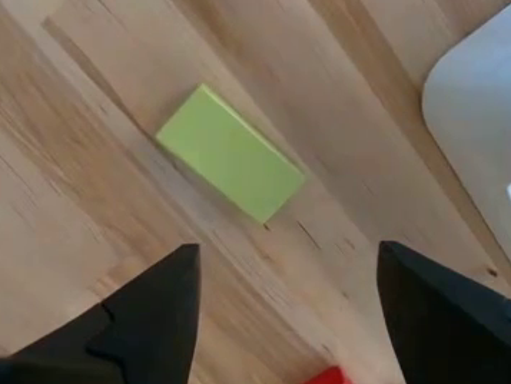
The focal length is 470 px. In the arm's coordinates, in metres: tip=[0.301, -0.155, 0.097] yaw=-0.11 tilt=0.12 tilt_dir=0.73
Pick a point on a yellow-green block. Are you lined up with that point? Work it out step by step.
Yellow-green block: pixel (231, 154)
Where the gripper would land: (258, 165)
Error right in the image ≈ -0.012 m
Error up in the image ≈ 0.006 m
Image right, in the arm's axes = (cos(yaw), sin(yaw)) = (cos(-0.11), sin(-0.11)) = (0.994, -0.110)
Image up, in the arm's axes = (-sin(yaw), cos(yaw)) = (0.110, 0.994)
Move = error right × image right + error up × image up = -0.012 × (0.994, -0.110) + 0.006 × (0.110, 0.994) = (-0.011, 0.007) m
Goal = tip + move = (0.301, -0.155) + (-0.011, 0.007) = (0.290, -0.148) m
Distance to move = √((-0.011)² + 0.007²) = 0.013 m
Lined up (within 0.02 m)? 0.013 < 0.02, so yes
